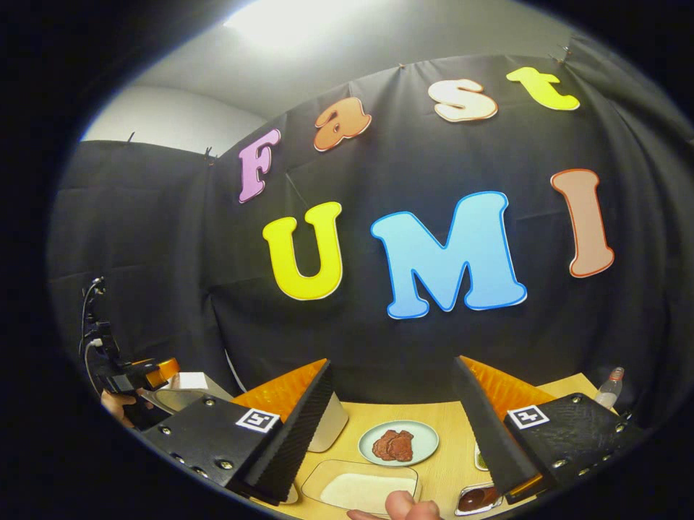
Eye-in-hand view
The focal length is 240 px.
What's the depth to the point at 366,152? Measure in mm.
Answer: 607mm
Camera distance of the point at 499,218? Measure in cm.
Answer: 42.7cm
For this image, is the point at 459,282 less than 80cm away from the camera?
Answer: yes
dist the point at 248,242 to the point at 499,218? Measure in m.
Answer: 0.785m
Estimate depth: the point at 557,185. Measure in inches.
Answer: 13.5in
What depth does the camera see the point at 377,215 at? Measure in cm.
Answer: 58.7cm
